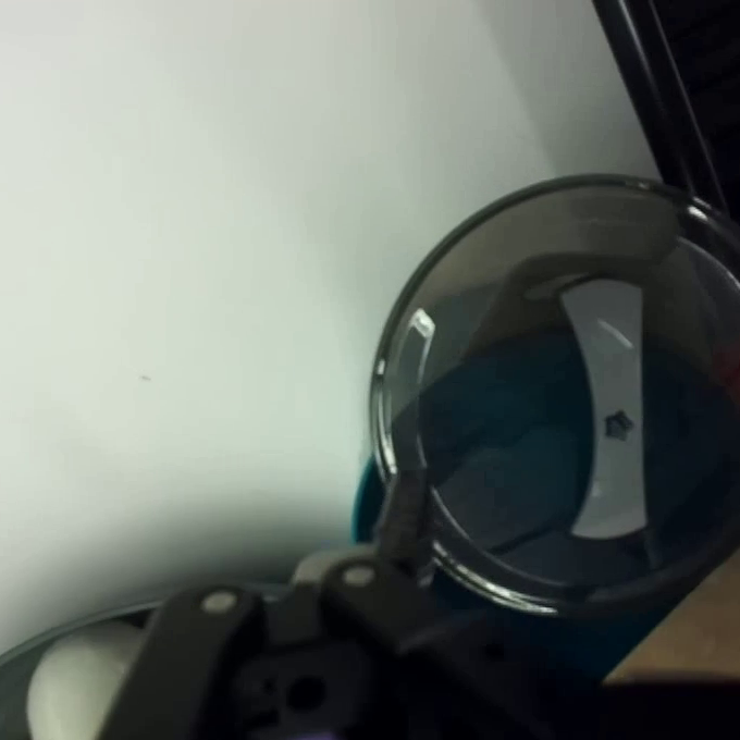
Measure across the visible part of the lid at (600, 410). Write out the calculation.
Physical size ≈ 11.1 cm
Endpoints: (479, 213), (701, 574)
Size in pixels = √((701 − 479)² + (574 − 213)²) = 424 px
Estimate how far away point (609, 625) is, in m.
0.230
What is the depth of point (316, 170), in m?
0.251
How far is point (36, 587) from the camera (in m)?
0.289
